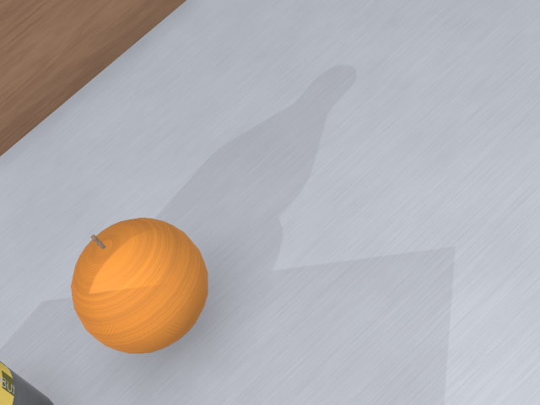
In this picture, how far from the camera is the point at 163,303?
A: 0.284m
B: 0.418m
B
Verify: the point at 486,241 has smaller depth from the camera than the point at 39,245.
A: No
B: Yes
B
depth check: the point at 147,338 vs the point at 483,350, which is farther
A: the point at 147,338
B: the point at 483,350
A
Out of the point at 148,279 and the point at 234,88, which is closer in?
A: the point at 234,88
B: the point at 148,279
B
